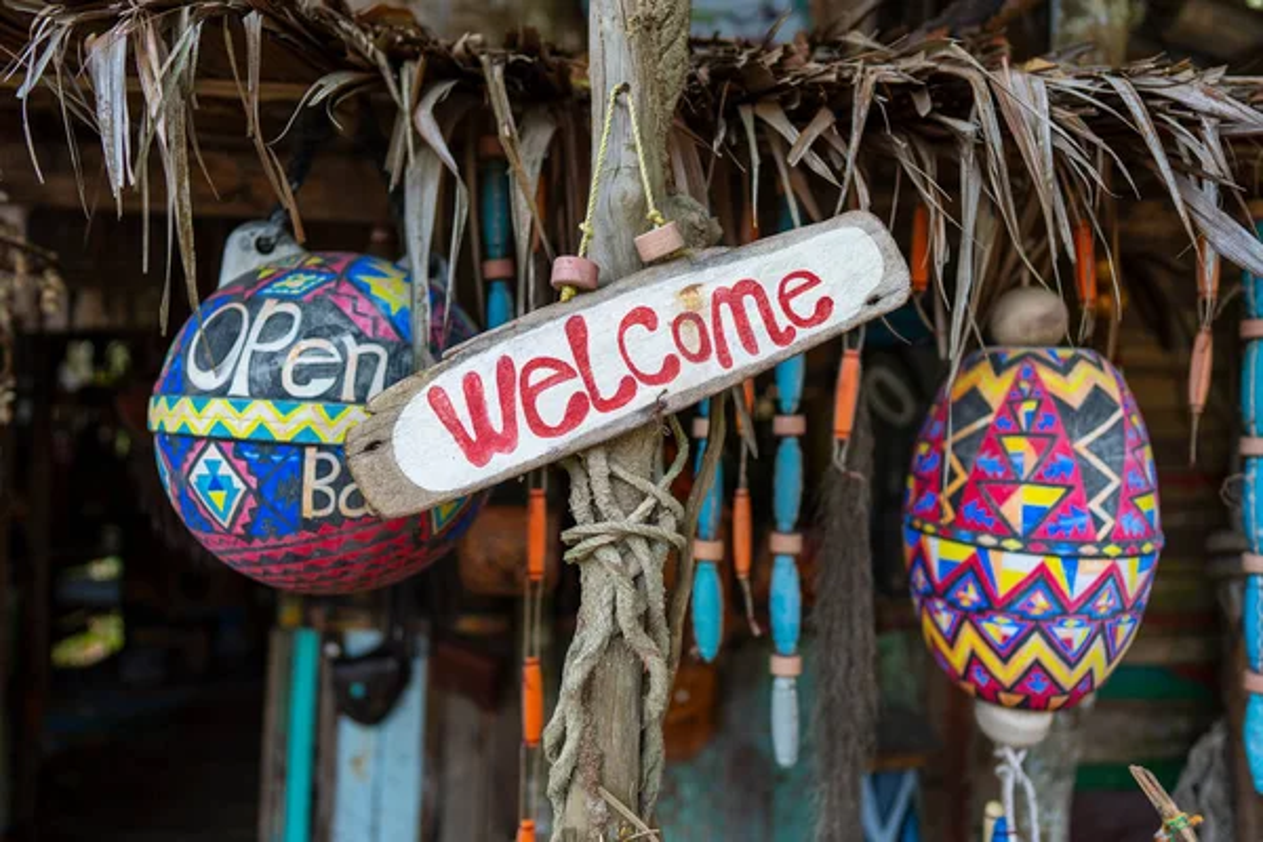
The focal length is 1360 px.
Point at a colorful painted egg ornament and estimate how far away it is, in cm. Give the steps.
Pixel: (1030, 523)
Edge pixels: (1021, 746), (1043, 291)
Size in the image = sqrt((1043 - 1021)^2 + (746 - 291)^2) = 456 px
Actual size: about 49.8 cm
Depth = focal length * actual size / size in the image = 1360 * 49.8 / 456 = 148.5 cm
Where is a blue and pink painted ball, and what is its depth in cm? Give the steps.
Pixel: (297, 422)
Edge pixels: (293, 257), (297, 590)
Size in the image = sqrt((297 - 293)^2 + (590 - 257)^2) = 333 px
Actual size: about 32.4 cm
Depth = focal length * actual size / size in the image = 1360 * 32.4 / 333 = 132.3 cm
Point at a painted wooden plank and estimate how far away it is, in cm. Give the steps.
Pixel: (617, 361)
Edge pixels: (352, 470), (895, 247)
Size in the image = sqrt((895 - 352)^2 + (470 - 247)^2) = 587 px
Actual size: about 48.5 cm
Depth = focal length * actual size / size in the image = 1360 * 48.5 / 587 = 112.4 cm
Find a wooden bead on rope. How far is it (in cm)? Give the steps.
Pixel: (535, 535)
Edge pixels: (535, 579), (537, 489)
Size in the image = sqrt((537 - 535)^2 + (579 - 489)^2) = 90 px
Actual size: about 9.9 cm
Depth = focal length * actual size / size in the image = 1360 * 9.9 / 90 = 149.6 cm
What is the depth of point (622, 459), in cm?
115.9
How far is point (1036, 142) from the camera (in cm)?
134.5
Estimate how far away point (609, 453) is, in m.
1.16
